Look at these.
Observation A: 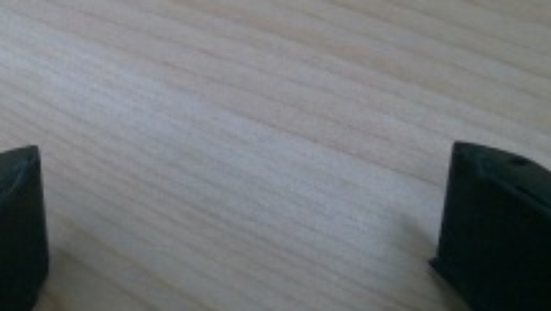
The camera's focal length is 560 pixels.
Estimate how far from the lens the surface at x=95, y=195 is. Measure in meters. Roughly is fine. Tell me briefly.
The camera is 0.11 m from the surface at x=95, y=195.
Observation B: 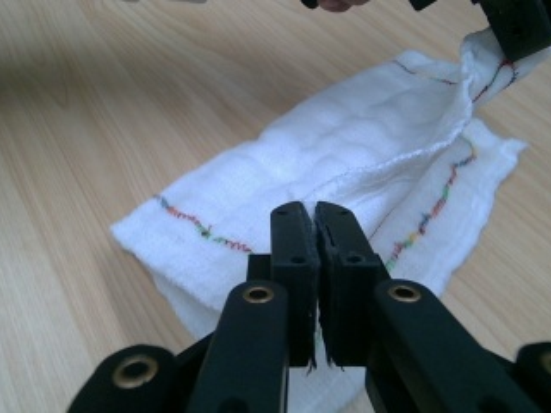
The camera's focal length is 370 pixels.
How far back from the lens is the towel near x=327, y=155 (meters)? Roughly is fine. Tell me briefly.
About 0.23 m.
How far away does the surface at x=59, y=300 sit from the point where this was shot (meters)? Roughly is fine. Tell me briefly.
The camera is 0.17 m from the surface at x=59, y=300.
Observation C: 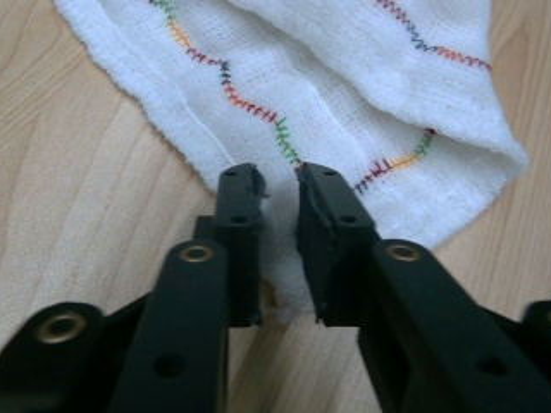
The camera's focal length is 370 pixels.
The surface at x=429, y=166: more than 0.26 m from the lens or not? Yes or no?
No.
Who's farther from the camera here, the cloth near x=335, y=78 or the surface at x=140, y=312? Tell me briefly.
I'd go with the cloth near x=335, y=78.
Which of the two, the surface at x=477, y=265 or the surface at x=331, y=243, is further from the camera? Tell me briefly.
It would be the surface at x=477, y=265.
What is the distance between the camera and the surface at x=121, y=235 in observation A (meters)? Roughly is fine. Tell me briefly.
The camera is 0.11 m from the surface at x=121, y=235 in observation A.
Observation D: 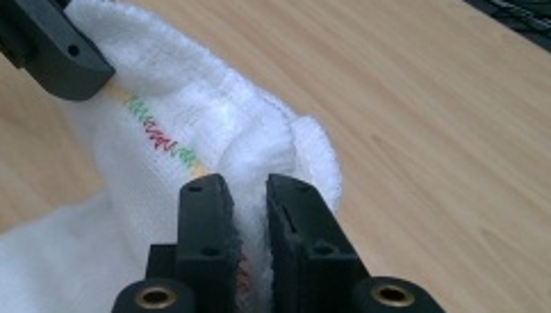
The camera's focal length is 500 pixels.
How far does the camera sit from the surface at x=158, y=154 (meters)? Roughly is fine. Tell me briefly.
Roughly 0.11 m.
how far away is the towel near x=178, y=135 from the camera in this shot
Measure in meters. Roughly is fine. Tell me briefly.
0.11 m.
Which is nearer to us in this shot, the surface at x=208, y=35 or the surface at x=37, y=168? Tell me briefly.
I'd say the surface at x=37, y=168.
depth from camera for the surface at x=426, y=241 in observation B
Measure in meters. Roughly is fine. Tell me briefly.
I'd say 0.21 m.
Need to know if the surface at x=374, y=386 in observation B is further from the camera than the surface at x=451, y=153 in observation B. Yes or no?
No.
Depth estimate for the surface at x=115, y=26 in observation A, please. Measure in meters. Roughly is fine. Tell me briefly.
The camera is 0.13 m from the surface at x=115, y=26 in observation A.
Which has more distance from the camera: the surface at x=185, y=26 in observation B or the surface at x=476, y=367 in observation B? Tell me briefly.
The surface at x=185, y=26 in observation B is farther.
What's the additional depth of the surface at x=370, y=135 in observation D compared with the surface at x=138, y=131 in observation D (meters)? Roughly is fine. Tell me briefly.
The surface at x=370, y=135 in observation D is 0.18 m farther back.
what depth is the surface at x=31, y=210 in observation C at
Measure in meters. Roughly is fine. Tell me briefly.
About 0.10 m from the camera.
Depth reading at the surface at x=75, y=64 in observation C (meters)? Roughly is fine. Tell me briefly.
It's roughly 0.12 m from the lens.
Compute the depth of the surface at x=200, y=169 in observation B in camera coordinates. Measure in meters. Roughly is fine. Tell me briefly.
Close to 0.22 m.
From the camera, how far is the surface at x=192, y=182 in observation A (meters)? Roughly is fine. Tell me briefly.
Maybe 0.11 m.
